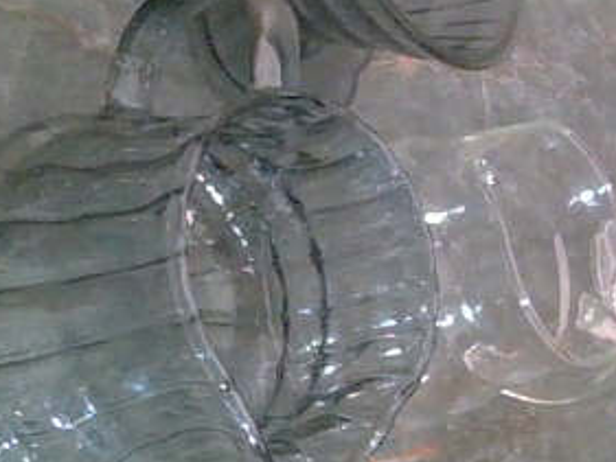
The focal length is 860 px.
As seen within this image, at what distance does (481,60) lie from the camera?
270 millimetres

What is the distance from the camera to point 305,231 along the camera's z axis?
0.793ft

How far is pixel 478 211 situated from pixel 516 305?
0.093 feet

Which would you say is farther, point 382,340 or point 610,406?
point 610,406

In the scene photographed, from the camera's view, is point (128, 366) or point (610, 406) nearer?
point (128, 366)

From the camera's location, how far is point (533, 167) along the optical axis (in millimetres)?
267

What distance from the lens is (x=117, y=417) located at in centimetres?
18.2

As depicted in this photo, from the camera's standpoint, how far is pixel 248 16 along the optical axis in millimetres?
202

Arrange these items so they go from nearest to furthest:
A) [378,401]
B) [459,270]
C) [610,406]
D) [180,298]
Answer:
[180,298], [378,401], [459,270], [610,406]

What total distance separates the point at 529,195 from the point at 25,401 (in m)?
0.156

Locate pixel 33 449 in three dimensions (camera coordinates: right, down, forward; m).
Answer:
(-0.060, 0.048, 0.195)

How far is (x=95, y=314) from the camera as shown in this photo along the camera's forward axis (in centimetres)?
17.6

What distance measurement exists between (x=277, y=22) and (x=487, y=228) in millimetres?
83

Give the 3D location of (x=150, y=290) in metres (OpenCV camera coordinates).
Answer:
(-0.029, 0.011, 0.165)

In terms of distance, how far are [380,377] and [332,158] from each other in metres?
0.055

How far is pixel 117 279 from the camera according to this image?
0.172 m

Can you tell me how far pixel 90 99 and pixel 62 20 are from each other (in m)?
0.025

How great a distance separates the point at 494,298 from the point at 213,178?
0.300ft

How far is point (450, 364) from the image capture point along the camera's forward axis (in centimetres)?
27.0

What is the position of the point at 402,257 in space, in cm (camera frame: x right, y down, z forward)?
(2.3, 0.6, 21.2)

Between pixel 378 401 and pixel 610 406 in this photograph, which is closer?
pixel 378 401

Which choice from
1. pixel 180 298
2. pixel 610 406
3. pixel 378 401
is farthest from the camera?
pixel 610 406

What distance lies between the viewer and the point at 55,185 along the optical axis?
0.637ft
